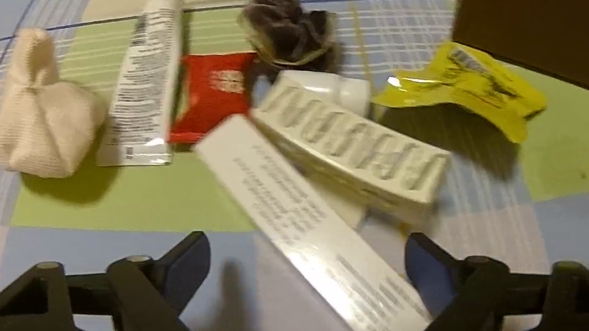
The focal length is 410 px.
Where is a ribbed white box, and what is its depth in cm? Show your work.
Pixel: (363, 152)
Edges: (255, 108), (437, 192)
Span in pixels = sqrt((437 - 255)**2 + (192 - 108)**2) = 200 px
Actual span ~ 8.3 cm
Distance = focal length * actual span / span in pixels = 410 * 8.3 / 200 = 17.0 cm
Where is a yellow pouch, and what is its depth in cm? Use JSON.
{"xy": [473, 86], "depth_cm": 20.8}
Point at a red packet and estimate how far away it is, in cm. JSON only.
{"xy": [213, 94], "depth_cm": 21.9}
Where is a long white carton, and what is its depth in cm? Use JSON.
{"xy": [313, 235], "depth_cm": 14.5}
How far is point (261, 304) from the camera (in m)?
0.174
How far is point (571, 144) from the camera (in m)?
0.219
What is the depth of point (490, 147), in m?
0.219
